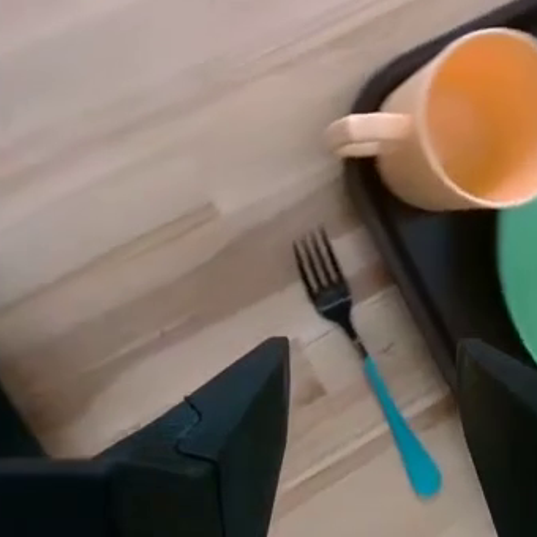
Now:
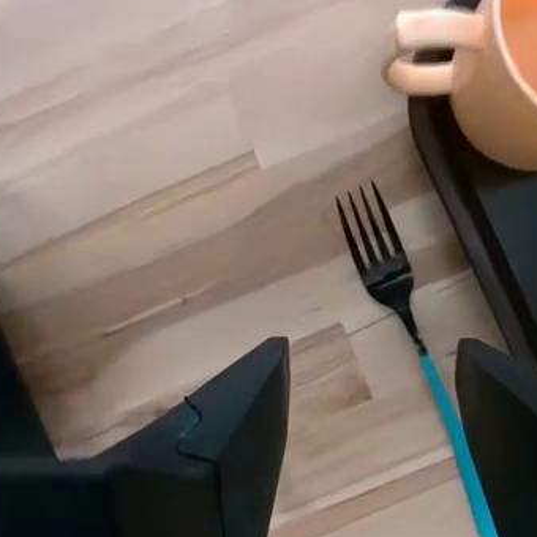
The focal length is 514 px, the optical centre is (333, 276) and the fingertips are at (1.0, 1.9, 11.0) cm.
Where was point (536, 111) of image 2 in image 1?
[444, 185]
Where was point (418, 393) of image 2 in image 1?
[361, 386]
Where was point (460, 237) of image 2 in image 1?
[386, 264]
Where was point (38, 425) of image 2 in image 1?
[40, 451]
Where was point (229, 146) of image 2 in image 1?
[190, 197]
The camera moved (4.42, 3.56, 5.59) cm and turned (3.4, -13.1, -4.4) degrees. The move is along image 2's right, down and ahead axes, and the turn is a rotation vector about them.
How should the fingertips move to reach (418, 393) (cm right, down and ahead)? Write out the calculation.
Same point in image 1: (361, 386)
Lens distortion: small
Without the rotation = (361, 386) rotated by (-3.4, 13.1, 4.4) degrees = (473, 430)
Shift in x = 473 - 418 = 55 px
Pixels from centre = 473 - 333 = 140 px
Depth = (focal length * move right - pixels from centre * move ahead) / shift = (514 * 4.42 - 140 * 5.59) / 55 = (2271.88 - 782.6) / 55 = 1489.28 / 55 = 27.1 cm
Right of the camera = (x - centre x) * depth / focal length = (418 - 333) * 27.1 / 514 = 4.5 cm
Down from the camera = (y - centre y) * depth / focal length = (393 - 276) * 27.1 / 514 = 6.2 cm
Offset = (right, down, depth) - fingertips = (4.5, 6.2, 27.1) - (1.0, 1.9, 11.0) = (3.5, 4.3, 16.1) cm
Between the fingers? no
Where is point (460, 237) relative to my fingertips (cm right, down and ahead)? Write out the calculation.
Same point in image 1: (386, 264)
Lens distortion: small
Without the rotation = (386, 264) rotated by (-3.4, 13.1, 4.4) degrees = (509, 304)
Shift in y = 304 - 237 = 67 px
Pixels from centre = 304 - 276 = 28 px
Depth = (focal length * move down - pixels from centre * move ahead) / shift = (514 * 3.56 - 28 * 5.59) / 67 = (1829.84 - 156.52) / 67 = 1673.32 / 67 = 25.0 cm
Right of the camera = (x - centre x) * depth / focal length = (460 - 333) * 25.0 / 514 = 6.2 cm
Down from the camera = (y - centre y) * depth / focal length = (237 - 276) * 25.0 / 514 = -1.9 cm
Offset = (right, down, depth) - fingertips = (6.2, -1.9, 25.0) - (1.0, 1.9, 11.0) = (5.2, -3.8, 14.0) cm
Between the fingers? no
